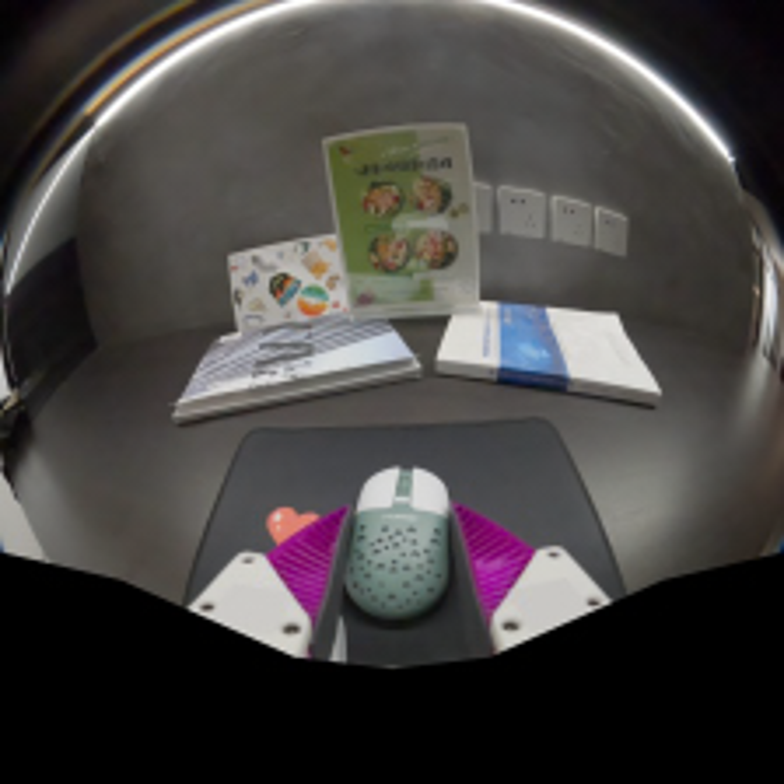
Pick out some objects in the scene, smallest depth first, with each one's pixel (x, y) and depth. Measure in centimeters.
- black mouse pad: [519, 474]; 22.1 cm
- white and blue book: [498, 341]; 37.1 cm
- gray and white book: [292, 362]; 37.8 cm
- green menu sign: [404, 204]; 38.4 cm
- white wall socket: [610, 229]; 41.3 cm
- white wall socket: [572, 218]; 42.0 cm
- white wall socket: [484, 197]; 42.4 cm
- white wall socket: [523, 211]; 42.9 cm
- white card with colorful stickers: [302, 278]; 49.4 cm

